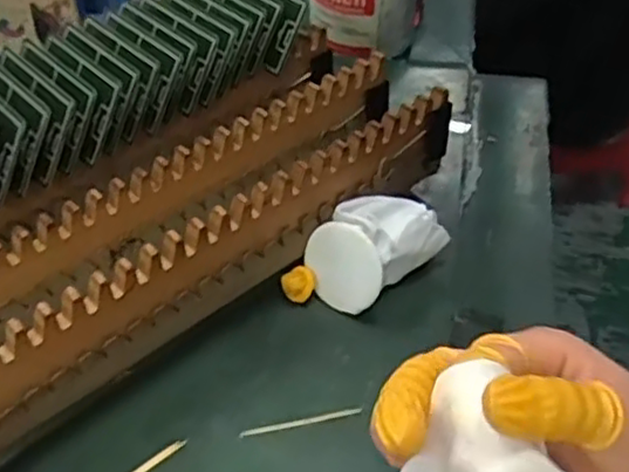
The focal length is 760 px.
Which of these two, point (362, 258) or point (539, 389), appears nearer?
point (539, 389)

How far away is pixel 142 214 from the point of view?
41.8 centimetres

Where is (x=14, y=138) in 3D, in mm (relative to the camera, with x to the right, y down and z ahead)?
(-157, -51, 397)

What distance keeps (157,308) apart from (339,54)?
1.157 ft

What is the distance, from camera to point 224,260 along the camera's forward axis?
402 millimetres

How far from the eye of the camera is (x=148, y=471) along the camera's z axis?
1.220ft

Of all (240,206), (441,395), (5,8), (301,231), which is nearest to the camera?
(441,395)

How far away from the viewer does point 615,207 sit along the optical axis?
1628mm

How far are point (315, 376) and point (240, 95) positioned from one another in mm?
191

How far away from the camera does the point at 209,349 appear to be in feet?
1.376

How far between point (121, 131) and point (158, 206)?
5.3 centimetres

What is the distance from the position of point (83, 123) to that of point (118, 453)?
6.99 inches

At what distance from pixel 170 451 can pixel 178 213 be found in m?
0.132

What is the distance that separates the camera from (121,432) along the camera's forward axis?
0.382 m

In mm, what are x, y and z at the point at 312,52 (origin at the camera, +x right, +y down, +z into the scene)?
(-2, -127, 524)

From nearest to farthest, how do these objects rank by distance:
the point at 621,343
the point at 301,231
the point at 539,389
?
the point at 539,389
the point at 301,231
the point at 621,343

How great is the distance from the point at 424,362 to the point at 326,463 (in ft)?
0.398

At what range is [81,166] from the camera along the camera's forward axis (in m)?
0.433

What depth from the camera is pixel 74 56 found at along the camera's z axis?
1.438ft

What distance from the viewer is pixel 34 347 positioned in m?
0.344

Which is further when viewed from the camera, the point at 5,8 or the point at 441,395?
the point at 5,8

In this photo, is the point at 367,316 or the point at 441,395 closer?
the point at 441,395

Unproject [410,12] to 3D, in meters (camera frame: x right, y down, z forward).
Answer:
(0.084, -0.195, 0.663)
